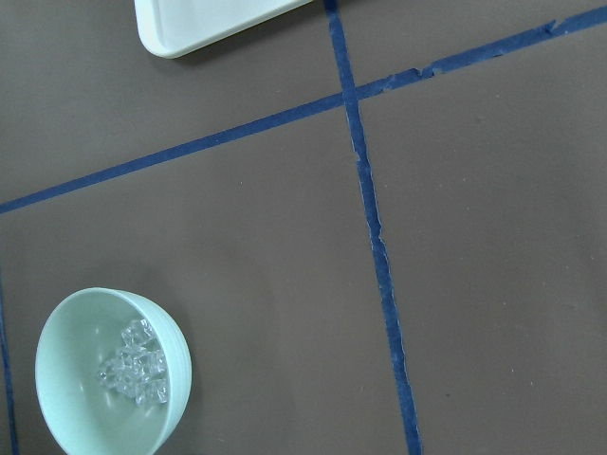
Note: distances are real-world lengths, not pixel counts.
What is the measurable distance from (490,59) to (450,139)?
5.6 centimetres

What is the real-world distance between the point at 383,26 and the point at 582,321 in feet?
0.76

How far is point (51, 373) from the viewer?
14.16 inches

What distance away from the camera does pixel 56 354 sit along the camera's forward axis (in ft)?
1.19

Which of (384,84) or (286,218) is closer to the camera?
(384,84)

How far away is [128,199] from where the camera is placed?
0.39 meters

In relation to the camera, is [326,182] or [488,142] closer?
[488,142]

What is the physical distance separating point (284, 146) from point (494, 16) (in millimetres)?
166

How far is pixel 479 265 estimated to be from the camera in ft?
0.92

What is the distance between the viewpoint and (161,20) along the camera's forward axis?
380 millimetres

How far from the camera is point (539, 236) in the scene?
26.9cm

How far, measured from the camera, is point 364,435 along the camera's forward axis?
307mm

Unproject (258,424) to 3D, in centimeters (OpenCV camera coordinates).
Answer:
(-3.6, 15.3, 33.8)

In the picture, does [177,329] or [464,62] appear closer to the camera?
[464,62]

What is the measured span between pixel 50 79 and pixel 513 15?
16.44 inches

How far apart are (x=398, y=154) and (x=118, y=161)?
254 millimetres

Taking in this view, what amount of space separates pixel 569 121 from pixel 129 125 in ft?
1.13

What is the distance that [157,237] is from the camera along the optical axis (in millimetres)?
380

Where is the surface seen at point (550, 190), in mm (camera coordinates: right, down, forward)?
(150, -22, 268)

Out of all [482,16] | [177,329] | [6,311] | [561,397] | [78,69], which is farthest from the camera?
[6,311]

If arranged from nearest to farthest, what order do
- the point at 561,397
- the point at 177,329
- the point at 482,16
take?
1. the point at 561,397
2. the point at 482,16
3. the point at 177,329

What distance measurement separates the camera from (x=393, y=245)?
0.993ft

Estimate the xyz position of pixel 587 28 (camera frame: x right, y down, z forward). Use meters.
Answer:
(0.170, -0.119, 0.262)
